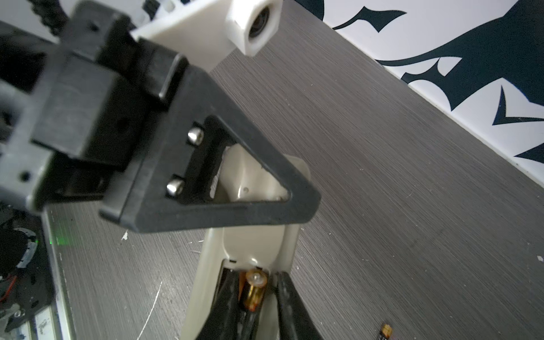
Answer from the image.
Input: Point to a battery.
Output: x=253, y=291
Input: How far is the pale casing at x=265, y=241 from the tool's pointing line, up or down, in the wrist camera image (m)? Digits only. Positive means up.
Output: 0.017
